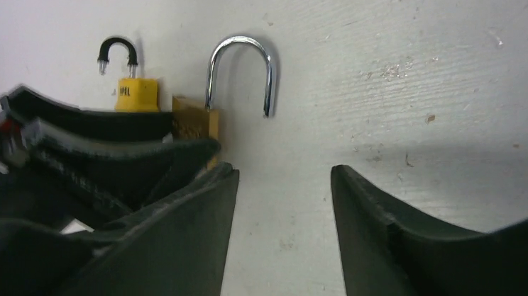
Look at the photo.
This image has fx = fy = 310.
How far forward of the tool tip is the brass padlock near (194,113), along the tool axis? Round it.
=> 9 centimetres
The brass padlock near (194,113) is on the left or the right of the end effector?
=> Left
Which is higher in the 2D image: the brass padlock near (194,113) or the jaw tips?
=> The brass padlock near (194,113)
